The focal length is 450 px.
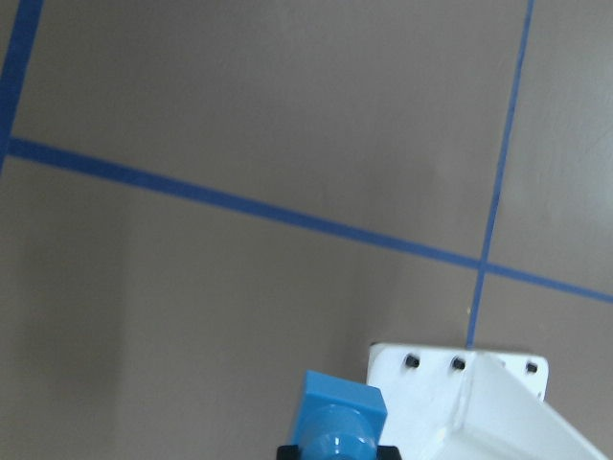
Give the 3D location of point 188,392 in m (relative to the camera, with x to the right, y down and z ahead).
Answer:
(-0.075, 0.101, 0.280)

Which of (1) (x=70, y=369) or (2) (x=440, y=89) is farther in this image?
(2) (x=440, y=89)

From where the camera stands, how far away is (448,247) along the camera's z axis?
40.1 cm

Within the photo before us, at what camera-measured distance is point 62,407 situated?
0.802ft

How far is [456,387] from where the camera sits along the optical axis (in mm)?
409

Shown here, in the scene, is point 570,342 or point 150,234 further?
point 570,342

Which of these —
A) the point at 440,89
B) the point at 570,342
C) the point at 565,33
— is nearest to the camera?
the point at 440,89

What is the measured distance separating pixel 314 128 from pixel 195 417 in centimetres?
21.0

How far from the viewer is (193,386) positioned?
0.282 meters

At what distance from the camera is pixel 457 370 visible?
0.408 metres

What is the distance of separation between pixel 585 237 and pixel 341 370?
1.210 ft

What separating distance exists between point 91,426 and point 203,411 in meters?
0.066

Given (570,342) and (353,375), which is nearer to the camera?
(353,375)

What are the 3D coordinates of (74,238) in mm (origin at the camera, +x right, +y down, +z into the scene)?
(-127, 3, 243)

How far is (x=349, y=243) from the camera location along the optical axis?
0.341 metres

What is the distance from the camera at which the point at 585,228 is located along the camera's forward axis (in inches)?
20.71

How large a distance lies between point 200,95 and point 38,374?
182 mm

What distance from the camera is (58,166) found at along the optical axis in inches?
9.32

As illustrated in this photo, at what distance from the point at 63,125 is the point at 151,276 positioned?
96 millimetres

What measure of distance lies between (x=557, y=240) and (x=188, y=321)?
41.7cm

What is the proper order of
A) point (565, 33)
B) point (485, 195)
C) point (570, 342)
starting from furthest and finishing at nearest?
point (570, 342) > point (565, 33) > point (485, 195)

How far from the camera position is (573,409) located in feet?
1.760

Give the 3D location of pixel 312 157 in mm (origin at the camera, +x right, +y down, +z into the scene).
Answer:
(4, -54, 320)
